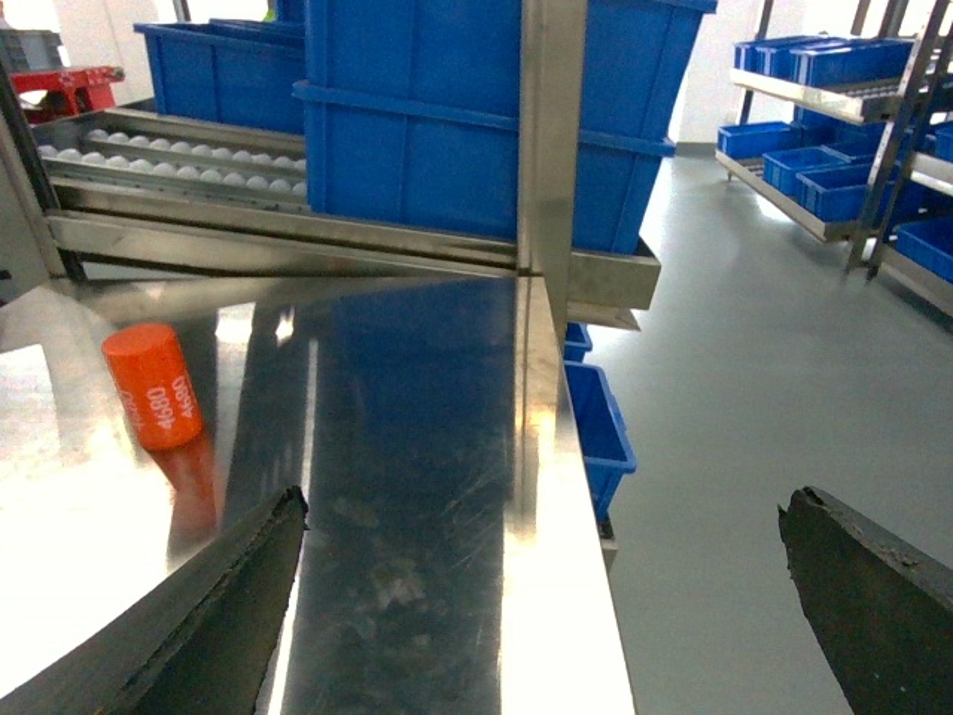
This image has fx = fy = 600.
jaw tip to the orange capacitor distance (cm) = 39.4
